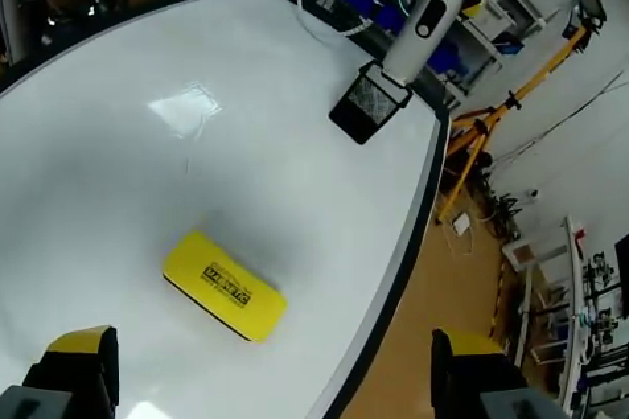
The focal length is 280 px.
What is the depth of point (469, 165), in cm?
141.6
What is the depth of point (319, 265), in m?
0.30
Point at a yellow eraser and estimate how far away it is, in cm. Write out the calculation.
Pixel: (198, 268)
Edges: (175, 249), (274, 326)
Apparent size = √((274 − 175)² + (326 − 249)²) = 125 px
True size ≈ 10.8 cm
Depth = focal length × true size / apparent size = 280 × 10.8 / 125 = 24.2 cm
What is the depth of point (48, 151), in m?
0.24
